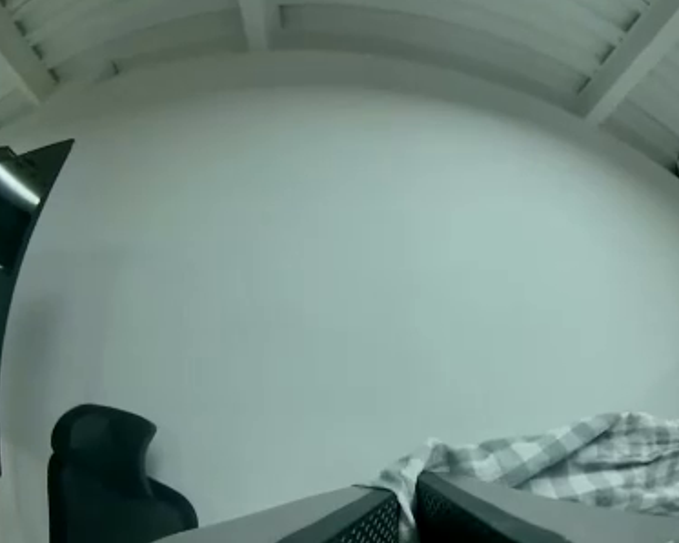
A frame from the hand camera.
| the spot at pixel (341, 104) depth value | 101.7cm. |
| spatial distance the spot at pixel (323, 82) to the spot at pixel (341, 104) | 17.3cm. |
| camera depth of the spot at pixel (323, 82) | 108.0cm. |
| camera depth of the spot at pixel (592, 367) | 58.6cm. |
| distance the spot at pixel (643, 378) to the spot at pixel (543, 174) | 86.1cm. |
